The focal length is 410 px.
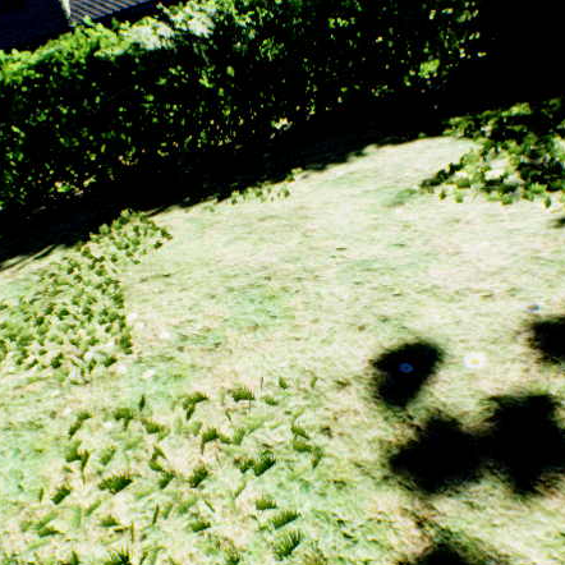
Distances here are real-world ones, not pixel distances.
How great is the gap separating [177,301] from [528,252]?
2.53 meters

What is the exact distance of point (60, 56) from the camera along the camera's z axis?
18.6 ft

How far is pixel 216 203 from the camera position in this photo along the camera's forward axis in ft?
17.0

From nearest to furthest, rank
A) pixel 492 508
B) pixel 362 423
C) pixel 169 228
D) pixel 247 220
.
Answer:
pixel 492 508 → pixel 362 423 → pixel 247 220 → pixel 169 228

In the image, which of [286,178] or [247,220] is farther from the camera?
[286,178]

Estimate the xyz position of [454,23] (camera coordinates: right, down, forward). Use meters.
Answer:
(2.60, -3.95, 6.49)

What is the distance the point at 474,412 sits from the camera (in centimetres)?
190

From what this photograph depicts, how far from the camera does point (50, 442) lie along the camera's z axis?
2356mm

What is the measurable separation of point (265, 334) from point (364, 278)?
2.69 feet

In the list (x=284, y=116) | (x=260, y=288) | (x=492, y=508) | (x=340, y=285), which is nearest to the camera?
(x=492, y=508)

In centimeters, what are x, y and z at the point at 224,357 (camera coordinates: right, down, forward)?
(-39, 49, 265)

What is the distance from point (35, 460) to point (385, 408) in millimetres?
1992

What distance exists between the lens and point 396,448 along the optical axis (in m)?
1.85

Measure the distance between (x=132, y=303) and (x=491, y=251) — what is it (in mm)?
2790

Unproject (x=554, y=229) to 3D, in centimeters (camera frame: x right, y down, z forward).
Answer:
(182, -36, 291)

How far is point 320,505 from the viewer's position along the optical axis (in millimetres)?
1731

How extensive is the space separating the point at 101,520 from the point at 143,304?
1.79m

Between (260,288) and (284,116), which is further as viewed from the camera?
(284,116)

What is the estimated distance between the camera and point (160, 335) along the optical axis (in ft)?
9.54

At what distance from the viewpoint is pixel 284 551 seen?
159cm

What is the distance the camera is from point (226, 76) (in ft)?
21.2

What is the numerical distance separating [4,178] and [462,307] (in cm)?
710

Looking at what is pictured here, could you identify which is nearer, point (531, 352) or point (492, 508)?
point (492, 508)
